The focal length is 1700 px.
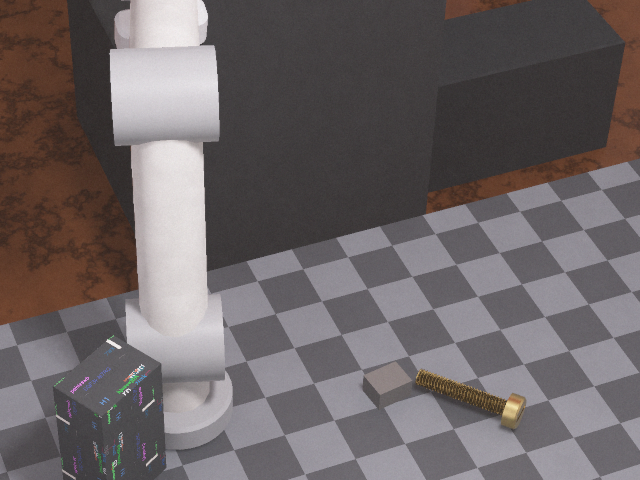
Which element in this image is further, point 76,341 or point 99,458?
point 76,341

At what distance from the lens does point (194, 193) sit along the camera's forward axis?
1686 millimetres

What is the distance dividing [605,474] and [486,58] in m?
1.520

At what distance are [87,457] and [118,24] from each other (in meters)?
0.553

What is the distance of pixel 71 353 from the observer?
1948mm

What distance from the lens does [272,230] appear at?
9.397 ft

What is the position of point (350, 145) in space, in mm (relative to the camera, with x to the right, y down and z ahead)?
(50, -156, 2806)

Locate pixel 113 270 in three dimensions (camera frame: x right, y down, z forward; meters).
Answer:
(-0.384, 0.057, 3.171)

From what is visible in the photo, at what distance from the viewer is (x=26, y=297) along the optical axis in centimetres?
311.2

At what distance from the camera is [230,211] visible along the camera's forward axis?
2796 millimetres

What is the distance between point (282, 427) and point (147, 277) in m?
0.257

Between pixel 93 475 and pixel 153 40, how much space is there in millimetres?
447

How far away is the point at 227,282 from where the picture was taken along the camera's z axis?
2.041m

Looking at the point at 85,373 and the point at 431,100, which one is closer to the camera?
the point at 85,373

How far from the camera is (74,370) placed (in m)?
1.705

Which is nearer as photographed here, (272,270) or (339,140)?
(272,270)

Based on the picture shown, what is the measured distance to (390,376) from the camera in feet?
6.242
